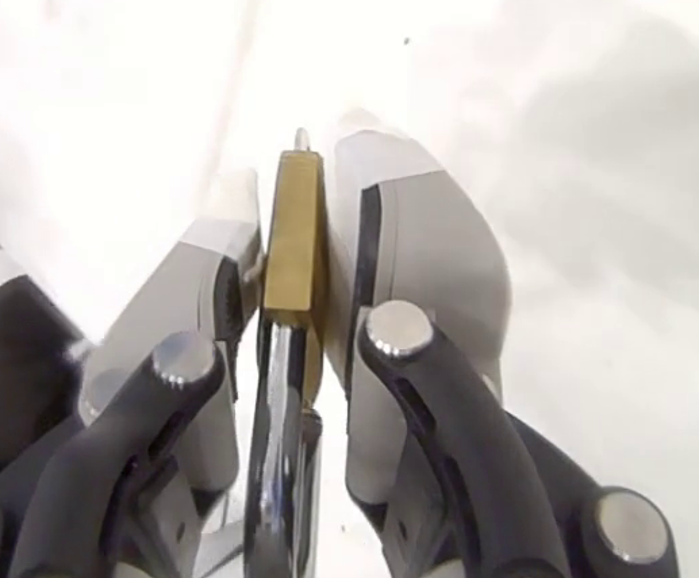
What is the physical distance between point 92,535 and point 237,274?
0.045 meters

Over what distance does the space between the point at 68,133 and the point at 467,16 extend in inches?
9.30

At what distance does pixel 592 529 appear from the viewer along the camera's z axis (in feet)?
0.245

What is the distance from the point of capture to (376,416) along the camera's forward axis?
0.085 meters

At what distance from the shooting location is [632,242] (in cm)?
14.6

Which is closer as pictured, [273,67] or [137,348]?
[137,348]

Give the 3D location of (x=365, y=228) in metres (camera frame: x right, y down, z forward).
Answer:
(0.002, -0.009, 0.093)

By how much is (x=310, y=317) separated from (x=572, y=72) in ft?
0.263

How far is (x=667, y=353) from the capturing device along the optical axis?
0.154 m

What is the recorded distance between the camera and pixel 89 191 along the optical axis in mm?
324

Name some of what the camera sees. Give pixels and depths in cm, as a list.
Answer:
- steel shackle (276, 440): 10.1 cm

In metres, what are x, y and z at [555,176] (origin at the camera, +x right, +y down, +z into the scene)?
(0.047, -0.026, 0.150)

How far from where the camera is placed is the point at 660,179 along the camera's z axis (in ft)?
0.440

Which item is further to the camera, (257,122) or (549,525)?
(257,122)

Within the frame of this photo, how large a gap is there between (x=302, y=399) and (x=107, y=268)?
28.7 centimetres

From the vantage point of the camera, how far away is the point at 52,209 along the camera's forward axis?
0.372m

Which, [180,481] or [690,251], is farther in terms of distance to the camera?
[690,251]

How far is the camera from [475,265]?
0.314 ft
